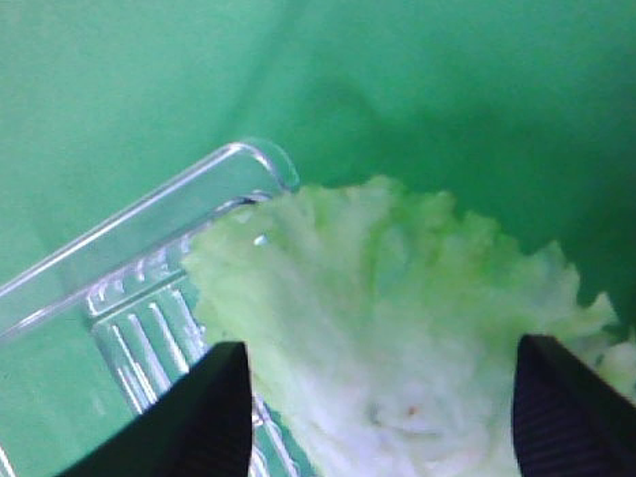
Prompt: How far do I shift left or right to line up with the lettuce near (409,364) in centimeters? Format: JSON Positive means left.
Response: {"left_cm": -0.6}

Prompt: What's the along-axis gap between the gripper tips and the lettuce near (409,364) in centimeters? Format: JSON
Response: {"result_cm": 0.8}

